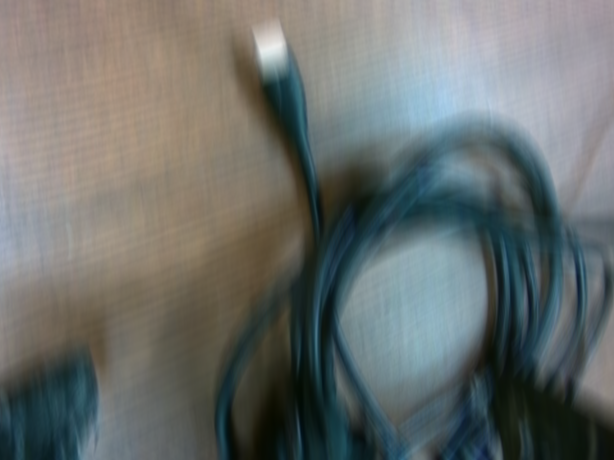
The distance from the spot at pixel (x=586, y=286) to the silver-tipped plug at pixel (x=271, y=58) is 0.160 m.
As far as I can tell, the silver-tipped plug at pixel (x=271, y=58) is 0.108 m from the camera.
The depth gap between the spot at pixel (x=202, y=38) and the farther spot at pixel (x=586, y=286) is 0.069 m.
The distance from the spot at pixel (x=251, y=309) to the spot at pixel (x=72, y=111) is 0.068 m.
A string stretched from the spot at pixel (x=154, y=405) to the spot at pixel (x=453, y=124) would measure 0.128 m.
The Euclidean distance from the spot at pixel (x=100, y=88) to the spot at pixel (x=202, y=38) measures 0.029 m.
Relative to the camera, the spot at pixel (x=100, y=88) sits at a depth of 0.098 m.
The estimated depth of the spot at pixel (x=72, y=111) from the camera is 0.096 m.
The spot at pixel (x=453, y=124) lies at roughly 0.143 m from the camera.
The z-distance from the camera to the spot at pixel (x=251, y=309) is 0.119 m.
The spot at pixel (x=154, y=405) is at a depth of 0.111 m.
